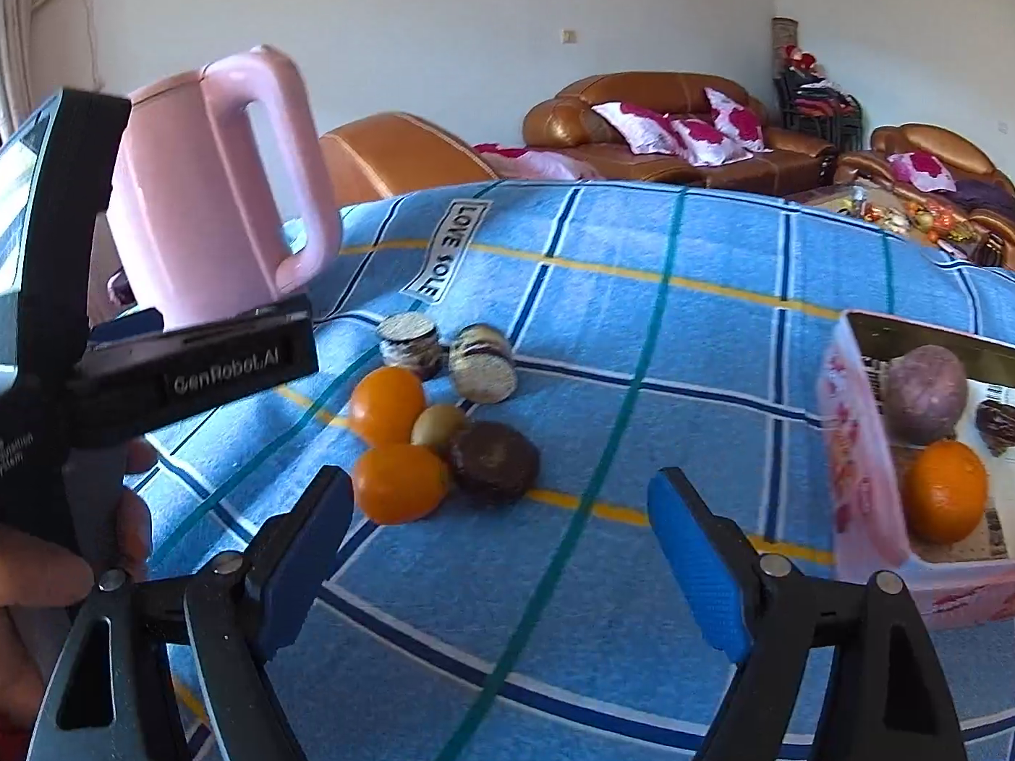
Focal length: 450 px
(1) Shove the pink jug away from the dark brown fruit at (494, 458): does it go left or right in this picture?
Solution: Left
(2) If the photo were rotated 360 degrees, which side would the pink jug end up on, left or right?
Solution: Left
